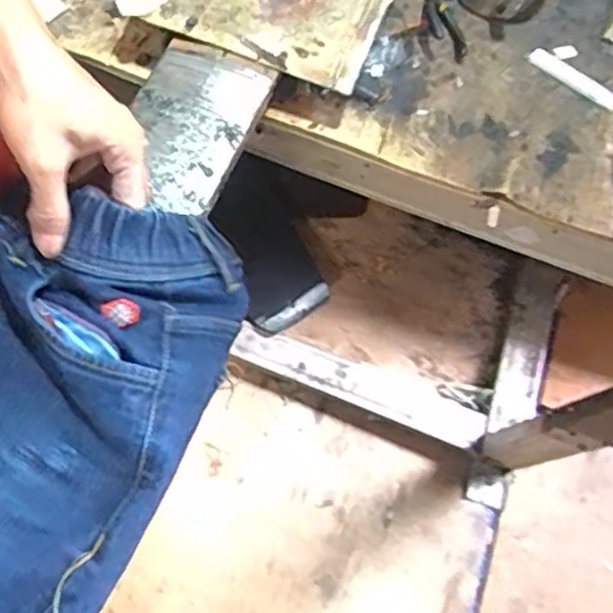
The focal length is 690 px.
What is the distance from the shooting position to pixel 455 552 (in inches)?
52.96

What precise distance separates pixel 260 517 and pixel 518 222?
863 millimetres

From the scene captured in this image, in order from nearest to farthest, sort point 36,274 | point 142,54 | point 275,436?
point 36,274 < point 142,54 < point 275,436

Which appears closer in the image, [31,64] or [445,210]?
[31,64]

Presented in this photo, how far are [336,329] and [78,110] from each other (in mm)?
1032

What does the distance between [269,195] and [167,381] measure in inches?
39.47

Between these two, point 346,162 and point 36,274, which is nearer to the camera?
point 36,274

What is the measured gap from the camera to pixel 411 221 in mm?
1475

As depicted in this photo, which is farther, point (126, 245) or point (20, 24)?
point (126, 245)

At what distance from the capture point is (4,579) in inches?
16.06

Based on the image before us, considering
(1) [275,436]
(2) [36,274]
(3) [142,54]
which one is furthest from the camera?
(1) [275,436]

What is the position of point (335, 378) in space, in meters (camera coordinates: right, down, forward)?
(0.047, 0.127, 1.360)

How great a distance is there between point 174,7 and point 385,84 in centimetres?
19.9

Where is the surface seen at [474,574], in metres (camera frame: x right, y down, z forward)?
(0.273, 0.444, 1.345)

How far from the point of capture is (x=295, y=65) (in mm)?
555

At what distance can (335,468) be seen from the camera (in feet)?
4.431

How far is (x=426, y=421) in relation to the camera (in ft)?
4.436

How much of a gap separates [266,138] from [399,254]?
2.782 feet

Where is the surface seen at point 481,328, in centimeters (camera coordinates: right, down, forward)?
(32.8, 3.2, 144.4)

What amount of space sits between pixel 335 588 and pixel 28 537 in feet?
3.166

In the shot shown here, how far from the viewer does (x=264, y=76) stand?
547 millimetres

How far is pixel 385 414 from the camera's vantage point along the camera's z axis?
1.350m

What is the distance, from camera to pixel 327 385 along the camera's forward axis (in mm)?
1360
